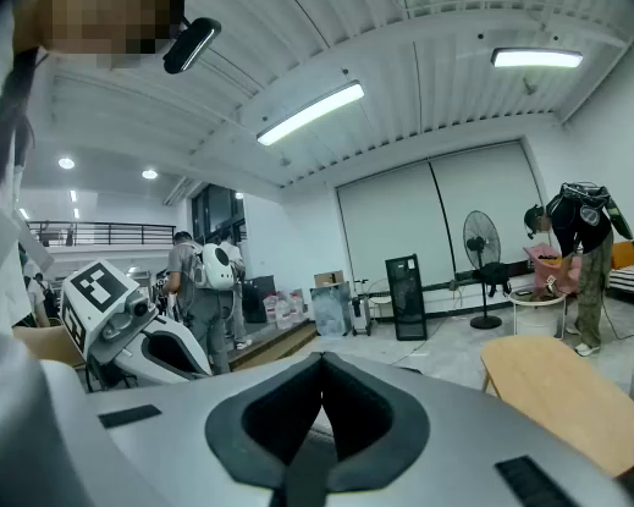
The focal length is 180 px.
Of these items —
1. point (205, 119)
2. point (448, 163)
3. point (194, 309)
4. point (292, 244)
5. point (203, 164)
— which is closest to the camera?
point (194, 309)

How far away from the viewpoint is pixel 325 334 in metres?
2.825

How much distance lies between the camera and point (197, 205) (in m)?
6.321

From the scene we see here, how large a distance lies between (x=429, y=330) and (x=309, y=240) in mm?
2567

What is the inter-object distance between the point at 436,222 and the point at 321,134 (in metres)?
2.261

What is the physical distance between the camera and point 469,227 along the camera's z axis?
74.01 inches

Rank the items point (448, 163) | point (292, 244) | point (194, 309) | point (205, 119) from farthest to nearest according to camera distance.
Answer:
1. point (292, 244)
2. point (448, 163)
3. point (205, 119)
4. point (194, 309)

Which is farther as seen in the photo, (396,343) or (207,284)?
(396,343)

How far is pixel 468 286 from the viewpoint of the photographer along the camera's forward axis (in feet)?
7.514

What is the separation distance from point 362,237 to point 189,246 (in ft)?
8.896

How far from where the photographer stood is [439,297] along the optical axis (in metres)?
2.483

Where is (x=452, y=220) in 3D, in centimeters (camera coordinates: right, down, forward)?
(219.4, -55.9, 255.4)

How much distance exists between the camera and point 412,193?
2.861 metres

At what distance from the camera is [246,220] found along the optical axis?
4.463m

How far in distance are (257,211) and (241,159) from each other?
1798 millimetres

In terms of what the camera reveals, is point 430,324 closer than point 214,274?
No

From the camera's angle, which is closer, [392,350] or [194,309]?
[194,309]

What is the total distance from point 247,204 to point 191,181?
3127 mm

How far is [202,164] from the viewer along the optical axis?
7.298 ft

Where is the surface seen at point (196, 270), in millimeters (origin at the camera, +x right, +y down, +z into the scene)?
(-1011, 134, 1377)

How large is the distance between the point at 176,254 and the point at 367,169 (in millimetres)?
3028

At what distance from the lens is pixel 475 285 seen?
2235 mm

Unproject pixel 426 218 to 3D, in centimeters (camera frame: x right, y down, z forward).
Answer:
(182.6, -60.7, 276.1)
